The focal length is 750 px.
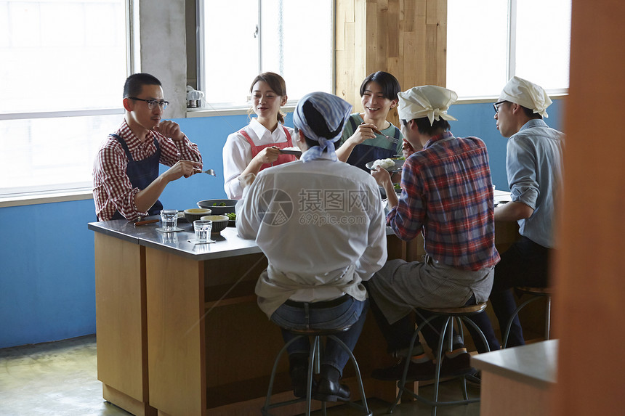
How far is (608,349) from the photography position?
840mm

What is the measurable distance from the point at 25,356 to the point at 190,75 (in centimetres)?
199

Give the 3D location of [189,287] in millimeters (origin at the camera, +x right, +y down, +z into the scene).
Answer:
(-460, 298, 2781)

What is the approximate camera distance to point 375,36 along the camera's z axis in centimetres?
511

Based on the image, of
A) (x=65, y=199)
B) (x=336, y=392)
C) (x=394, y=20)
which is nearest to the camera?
(x=336, y=392)

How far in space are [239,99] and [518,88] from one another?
2.20 meters

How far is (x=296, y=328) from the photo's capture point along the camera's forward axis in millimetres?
2611

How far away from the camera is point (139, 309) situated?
3037mm

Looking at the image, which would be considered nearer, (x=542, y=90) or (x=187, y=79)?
(x=542, y=90)

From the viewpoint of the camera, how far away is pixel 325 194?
2516 mm

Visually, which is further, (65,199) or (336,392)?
(65,199)

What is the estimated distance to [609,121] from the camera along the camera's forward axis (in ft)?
2.65

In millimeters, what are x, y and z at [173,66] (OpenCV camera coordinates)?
(-843, -859, 4516)

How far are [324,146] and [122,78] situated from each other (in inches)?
88.2

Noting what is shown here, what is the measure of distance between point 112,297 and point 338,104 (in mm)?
1327

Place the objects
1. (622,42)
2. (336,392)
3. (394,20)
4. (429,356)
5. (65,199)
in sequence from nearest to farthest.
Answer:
(622,42)
(336,392)
(429,356)
(65,199)
(394,20)

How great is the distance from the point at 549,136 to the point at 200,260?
158 cm

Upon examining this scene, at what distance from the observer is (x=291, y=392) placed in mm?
3238

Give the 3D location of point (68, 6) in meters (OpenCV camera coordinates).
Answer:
(-1.37, -1.13, 4.19)

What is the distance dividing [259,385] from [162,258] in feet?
2.48

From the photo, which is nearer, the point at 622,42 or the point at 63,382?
the point at 622,42

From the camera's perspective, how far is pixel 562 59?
713 centimetres

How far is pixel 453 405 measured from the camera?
3279mm
